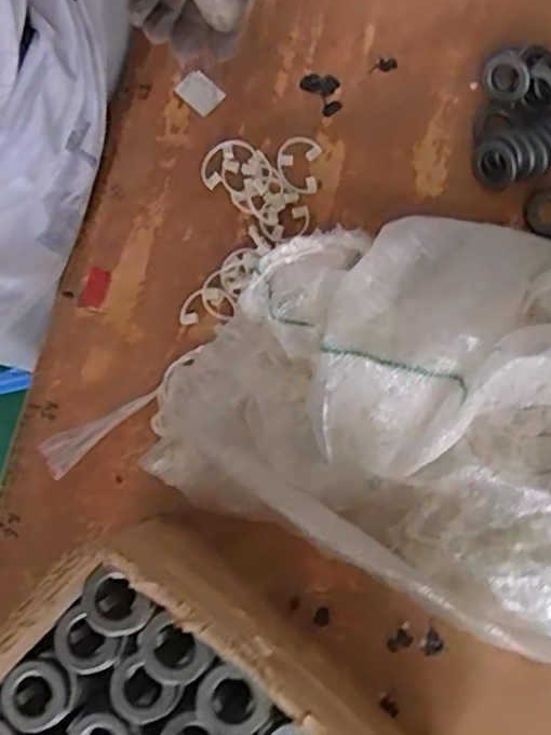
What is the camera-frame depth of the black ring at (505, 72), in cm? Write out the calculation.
Edge pixels: (505, 47), (505, 103)
True size parallel to the image plane ≈ 5.1 cm
Apparent size = 103 − 47 = 56 px
Focal length ≈ 680 px
Distance = focal length × true size ÷ apparent size = 680 × 5.1 ÷ 56 = 61.9 cm
